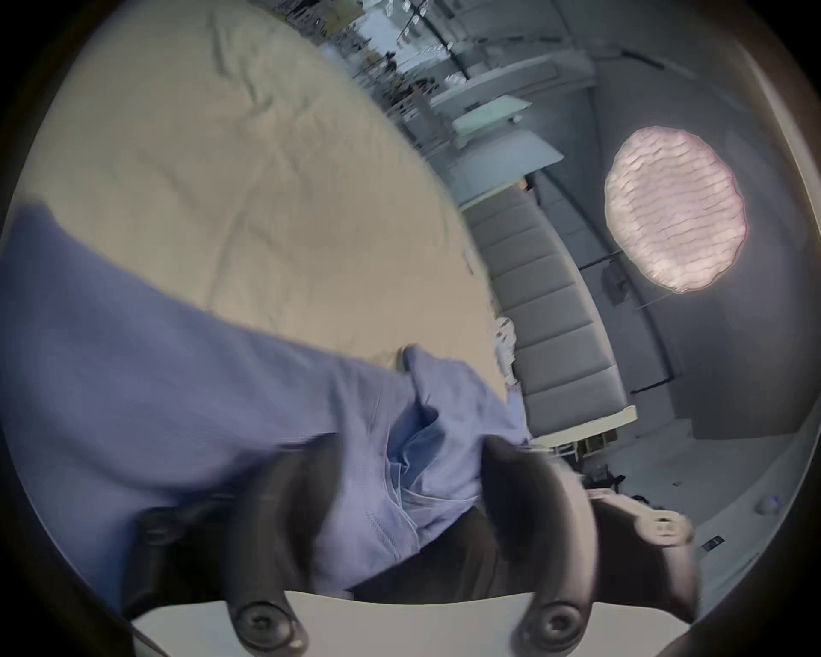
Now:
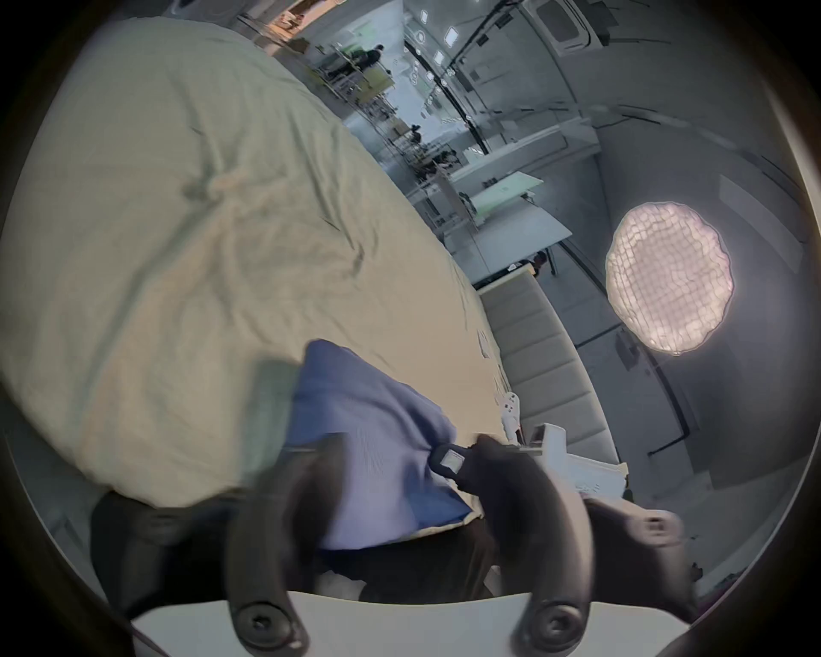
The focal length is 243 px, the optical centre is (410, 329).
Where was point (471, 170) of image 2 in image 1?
[452, 94]
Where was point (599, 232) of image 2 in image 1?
[590, 166]
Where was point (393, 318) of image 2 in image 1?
[308, 184]
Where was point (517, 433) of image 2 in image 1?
[512, 366]
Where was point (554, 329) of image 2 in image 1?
[551, 247]
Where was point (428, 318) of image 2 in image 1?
[385, 205]
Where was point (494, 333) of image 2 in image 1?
[480, 251]
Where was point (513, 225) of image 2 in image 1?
[498, 148]
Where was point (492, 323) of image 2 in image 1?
[478, 240]
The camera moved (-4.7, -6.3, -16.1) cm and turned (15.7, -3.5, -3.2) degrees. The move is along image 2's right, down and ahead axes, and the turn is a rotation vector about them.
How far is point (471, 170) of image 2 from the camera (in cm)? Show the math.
In image 1: (452, 94)
Lens distortion: too large to triangulate
Depth by eye ≈ 501.8 cm
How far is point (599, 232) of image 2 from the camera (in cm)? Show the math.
In image 1: (590, 166)
Lens distortion: too large to triangulate
Depth by eye ≈ 613.1 cm
